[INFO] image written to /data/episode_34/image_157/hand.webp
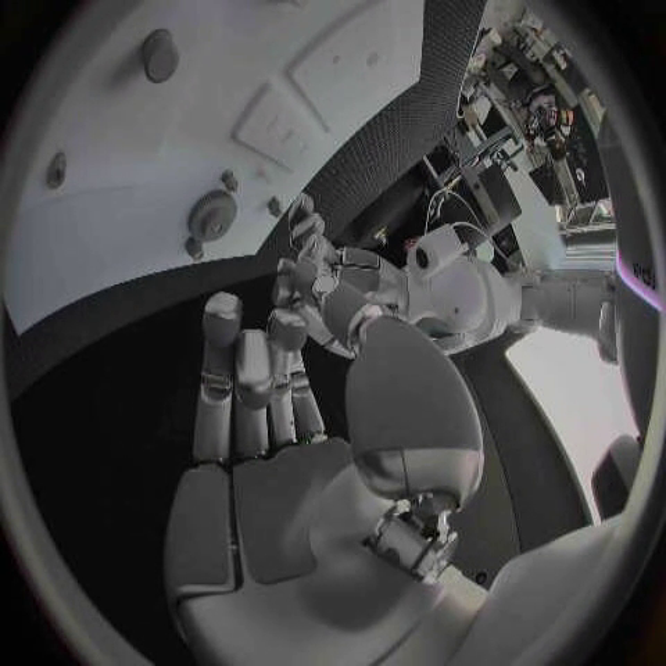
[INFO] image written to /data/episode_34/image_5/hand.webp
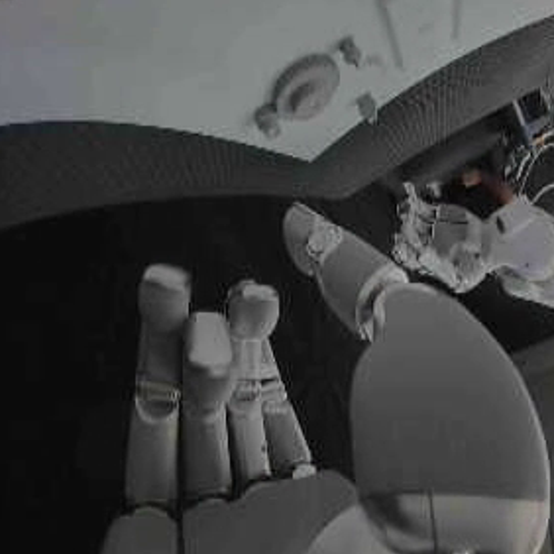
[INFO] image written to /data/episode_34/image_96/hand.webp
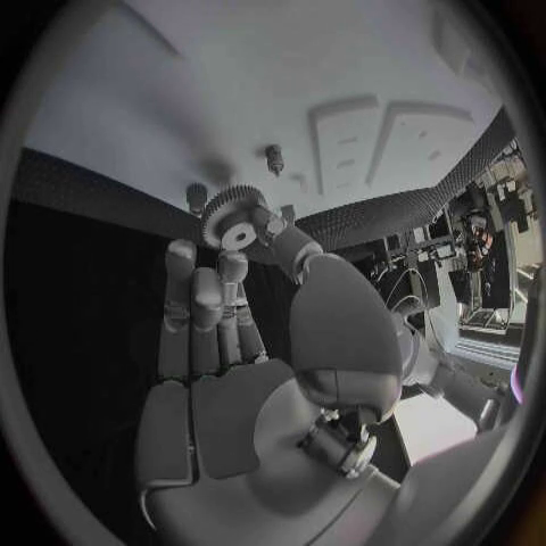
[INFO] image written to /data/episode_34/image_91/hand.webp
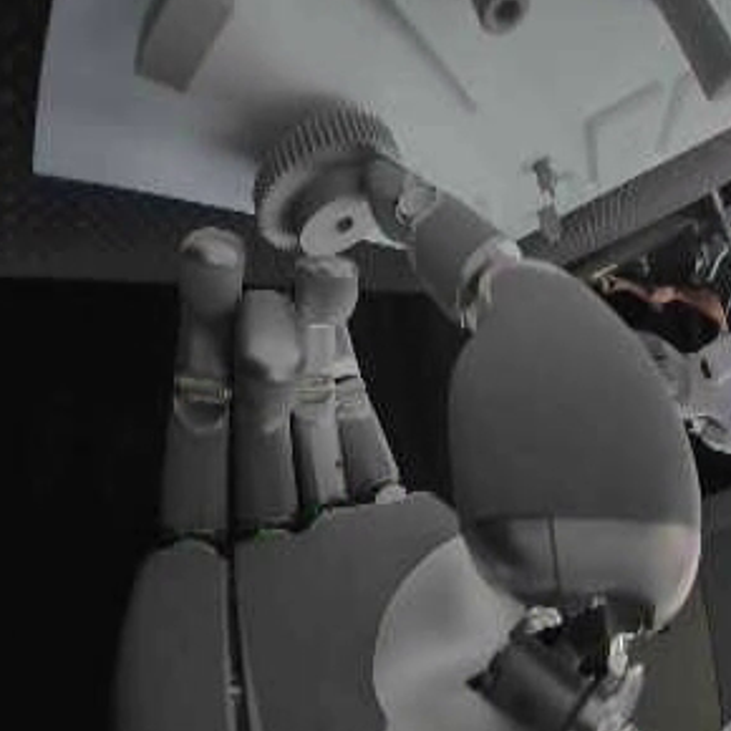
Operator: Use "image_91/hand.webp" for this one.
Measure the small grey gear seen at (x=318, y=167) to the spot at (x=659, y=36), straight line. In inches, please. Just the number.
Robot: 5.9
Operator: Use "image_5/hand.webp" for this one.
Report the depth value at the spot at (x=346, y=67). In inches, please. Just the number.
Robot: 8.4
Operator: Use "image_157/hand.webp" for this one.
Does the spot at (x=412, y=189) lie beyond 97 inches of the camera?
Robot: no
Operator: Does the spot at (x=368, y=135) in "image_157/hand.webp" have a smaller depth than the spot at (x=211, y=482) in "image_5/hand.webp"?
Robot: no
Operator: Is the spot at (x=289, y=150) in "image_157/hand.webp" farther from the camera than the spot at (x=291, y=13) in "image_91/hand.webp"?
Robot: yes
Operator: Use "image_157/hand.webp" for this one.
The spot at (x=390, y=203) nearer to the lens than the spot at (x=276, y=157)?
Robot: no
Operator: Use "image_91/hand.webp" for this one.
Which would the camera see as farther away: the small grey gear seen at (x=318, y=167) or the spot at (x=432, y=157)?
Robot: spot at (x=432, y=157)
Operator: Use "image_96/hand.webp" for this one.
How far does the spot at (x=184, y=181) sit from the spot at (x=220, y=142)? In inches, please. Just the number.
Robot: 2.1
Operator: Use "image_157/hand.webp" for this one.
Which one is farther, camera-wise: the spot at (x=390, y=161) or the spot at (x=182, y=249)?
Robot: spot at (x=390, y=161)
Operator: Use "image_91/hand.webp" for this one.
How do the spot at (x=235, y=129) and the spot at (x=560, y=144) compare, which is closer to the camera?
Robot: spot at (x=235, y=129)
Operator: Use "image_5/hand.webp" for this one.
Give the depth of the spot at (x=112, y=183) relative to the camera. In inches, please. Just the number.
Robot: 8.1
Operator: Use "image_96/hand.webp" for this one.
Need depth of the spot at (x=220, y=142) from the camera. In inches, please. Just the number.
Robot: 3.9
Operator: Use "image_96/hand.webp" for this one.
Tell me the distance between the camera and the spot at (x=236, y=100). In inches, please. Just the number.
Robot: 2.8
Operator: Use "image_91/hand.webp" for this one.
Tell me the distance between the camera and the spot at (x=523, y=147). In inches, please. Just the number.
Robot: 6.5
